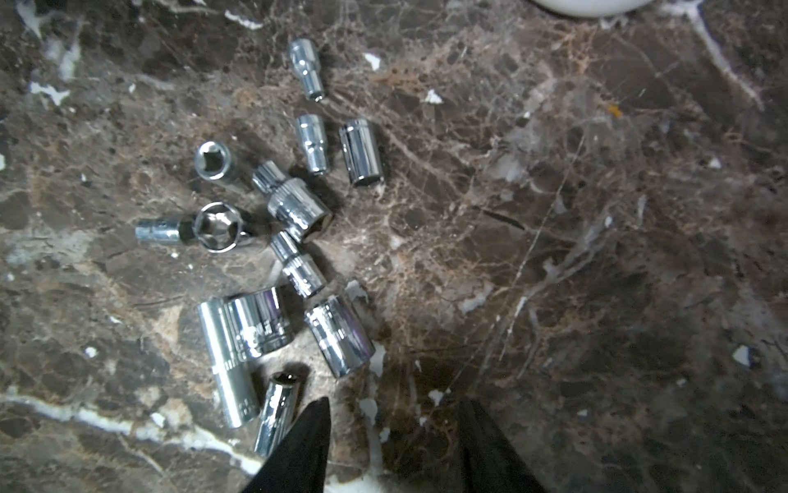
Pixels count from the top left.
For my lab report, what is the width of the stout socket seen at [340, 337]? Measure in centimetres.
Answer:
1.6cm.
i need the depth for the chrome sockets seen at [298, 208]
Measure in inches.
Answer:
3.8in.
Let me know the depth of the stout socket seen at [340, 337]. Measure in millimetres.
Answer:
95mm.
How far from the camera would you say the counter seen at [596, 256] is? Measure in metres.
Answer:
0.106m.
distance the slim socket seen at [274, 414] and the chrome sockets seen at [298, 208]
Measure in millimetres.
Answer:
70mm.
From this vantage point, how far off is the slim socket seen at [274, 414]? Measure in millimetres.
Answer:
101mm.
